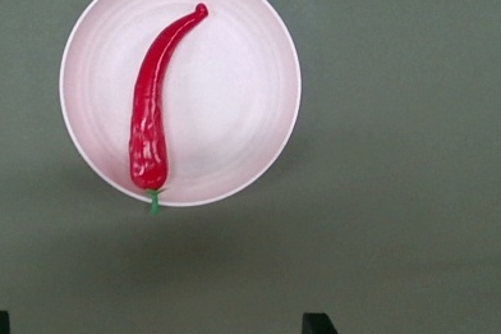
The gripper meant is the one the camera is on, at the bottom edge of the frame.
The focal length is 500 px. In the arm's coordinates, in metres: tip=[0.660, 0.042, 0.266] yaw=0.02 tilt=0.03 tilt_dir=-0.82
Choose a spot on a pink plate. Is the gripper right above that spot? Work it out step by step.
Pink plate: pixel (237, 104)
Where the gripper would land: (170, 173)
Gap right in the picture ≈ 0.057 m
Gap up in the picture ≈ 0.058 m
Picture right, in the arm's axes = (cos(yaw), sin(yaw)) = (cos(0.02), sin(0.02)) = (1.000, 0.020)
Picture up, in the arm's axes = (-sin(yaw), cos(yaw)) = (-0.020, 1.000)
Move = gap right × picture right + gap up × picture up = 0.057 × (1.000, 0.020) + 0.058 × (-0.020, 1.000) = (0.056, 0.059) m
Target = tip + move = (0.660, 0.042) + (0.056, 0.059) = (0.716, 0.101) m
Distance to move = √(0.056² + 0.059²) = 0.081 m
Lined up (within 0.02 m)? 0.081 ≥ 0.02, so no
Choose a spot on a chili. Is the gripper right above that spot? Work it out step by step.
Chili: pixel (150, 109)
Where the gripper would land: (170, 173)
Gap right in the picture ≈ -0.016 m
Gap up in the picture ≈ 0.055 m
Picture right, in the arm's axes = (cos(yaw), sin(yaw)) = (cos(0.02), sin(0.02)) = (1.000, 0.020)
Picture up, in the arm's axes = (-sin(yaw), cos(yaw)) = (-0.020, 1.000)
Move = gap right × picture right + gap up × picture up = -0.016 × (1.000, 0.020) + 0.055 × (-0.020, 1.000) = (-0.017, 0.055) m
Target = tip + move = (0.660, 0.042) + (-0.017, 0.055) = (0.643, 0.097) m
Distance to move = √((-0.017)² + 0.055²) = 0.058 m
Lined up (within 0.02 m)? 0.058 ≥ 0.02, so no
